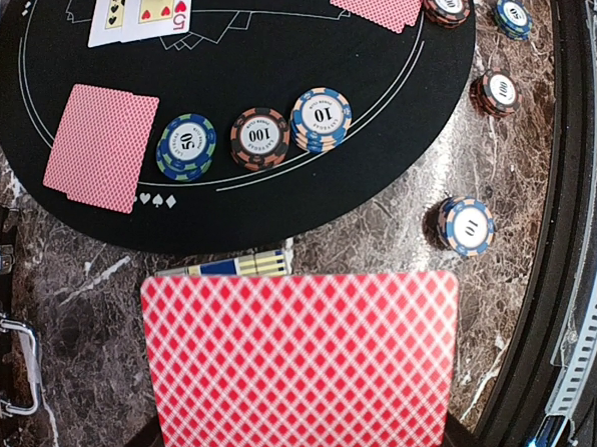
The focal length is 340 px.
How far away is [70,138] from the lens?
0.741ft

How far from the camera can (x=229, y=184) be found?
0.782ft

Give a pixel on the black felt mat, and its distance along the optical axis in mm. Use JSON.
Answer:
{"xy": [281, 48], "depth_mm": 239}

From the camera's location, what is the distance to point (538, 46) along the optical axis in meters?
0.243

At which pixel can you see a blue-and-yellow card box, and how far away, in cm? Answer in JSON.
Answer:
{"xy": [236, 265], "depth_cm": 22.1}

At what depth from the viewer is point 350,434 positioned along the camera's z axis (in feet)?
0.201

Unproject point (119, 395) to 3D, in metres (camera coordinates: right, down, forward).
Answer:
(-0.152, 0.146, 0.240)

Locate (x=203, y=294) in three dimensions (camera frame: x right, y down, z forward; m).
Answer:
(-0.018, 0.013, 0.062)

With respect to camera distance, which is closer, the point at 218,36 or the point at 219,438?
the point at 219,438

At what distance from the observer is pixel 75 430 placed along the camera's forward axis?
0.239 m

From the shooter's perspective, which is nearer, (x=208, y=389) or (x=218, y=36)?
(x=208, y=389)

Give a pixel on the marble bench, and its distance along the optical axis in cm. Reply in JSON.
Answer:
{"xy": [81, 318], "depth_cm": 23.9}

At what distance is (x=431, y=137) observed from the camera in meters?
0.240

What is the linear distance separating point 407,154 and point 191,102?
16.4cm

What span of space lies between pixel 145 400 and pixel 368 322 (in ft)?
0.857

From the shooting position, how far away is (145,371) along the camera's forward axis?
24.0 centimetres

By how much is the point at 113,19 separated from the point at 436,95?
0.281 metres

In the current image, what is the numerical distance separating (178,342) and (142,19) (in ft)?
0.935

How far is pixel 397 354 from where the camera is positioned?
6.1 cm
